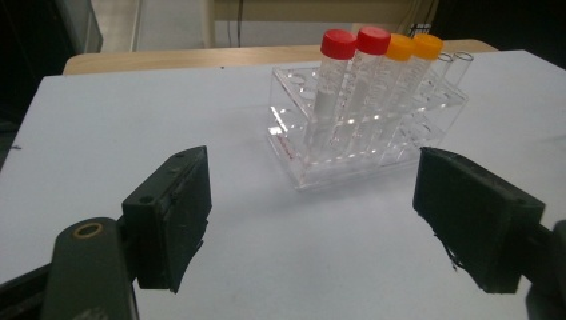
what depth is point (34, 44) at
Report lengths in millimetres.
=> Approximately 1026 mm
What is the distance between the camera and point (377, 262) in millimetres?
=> Approximately 209 mm
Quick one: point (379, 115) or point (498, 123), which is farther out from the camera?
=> Point (498, 123)
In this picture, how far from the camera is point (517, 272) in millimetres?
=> Approximately 69 mm
